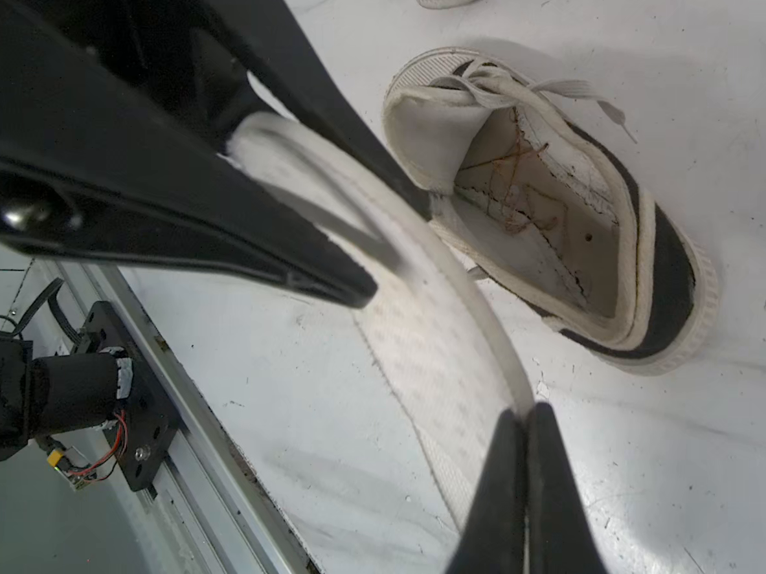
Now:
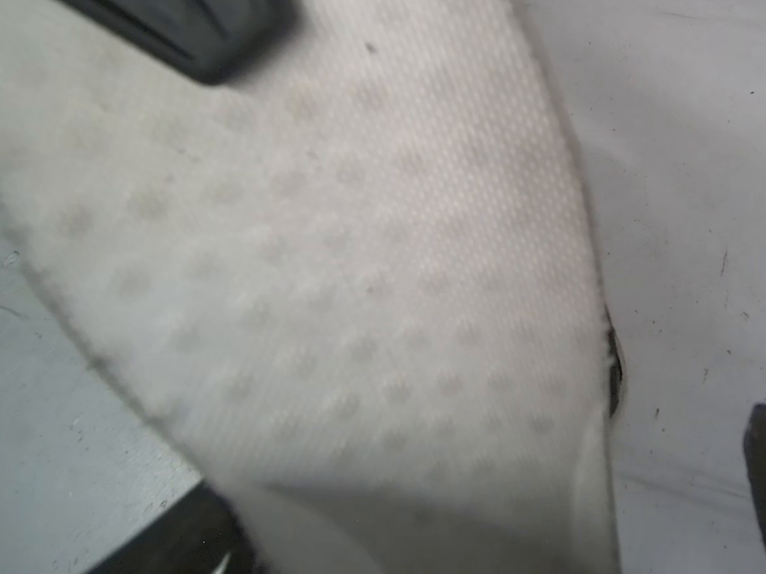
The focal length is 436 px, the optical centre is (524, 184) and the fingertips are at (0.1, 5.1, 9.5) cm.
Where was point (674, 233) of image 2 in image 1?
out of view
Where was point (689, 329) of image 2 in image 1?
out of view
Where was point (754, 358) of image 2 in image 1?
out of view
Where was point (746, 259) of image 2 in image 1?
out of view
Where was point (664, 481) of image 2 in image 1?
out of view
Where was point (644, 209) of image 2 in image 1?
[727, 104]
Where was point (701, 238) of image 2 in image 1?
out of view
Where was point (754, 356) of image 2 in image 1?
out of view
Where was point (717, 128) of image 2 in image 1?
out of view
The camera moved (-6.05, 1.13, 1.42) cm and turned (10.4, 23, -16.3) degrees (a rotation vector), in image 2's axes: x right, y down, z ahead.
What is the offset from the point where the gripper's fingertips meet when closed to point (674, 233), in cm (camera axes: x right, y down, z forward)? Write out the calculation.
Match in image 1: out of view, so can't triangulate
Depth by eye ≈ 25.6 cm
Right of the camera ≈ 8.8 cm
Down from the camera ≈ 2.7 cm
From the fingertips = (right, down, depth) - fingertips = (8.8, 2.7, 25.6) - (0.1, 5.1, 9.5) = (8.7, -2.4, 16.1) cm
Would closing now pinch that exact spot? no
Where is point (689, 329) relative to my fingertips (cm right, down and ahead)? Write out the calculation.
Match in image 1: out of view, so can't triangulate
Depth by eye ≈ 23.3 cm
Right of the camera ≈ 8.9 cm
Down from the camera ≈ 7.2 cm
From the fingertips = (right, down, depth) - fingertips = (8.9, 7.2, 23.3) - (0.1, 5.1, 9.5) = (8.8, 2.1, 13.8) cm
Would closing now pinch that exact spot? no
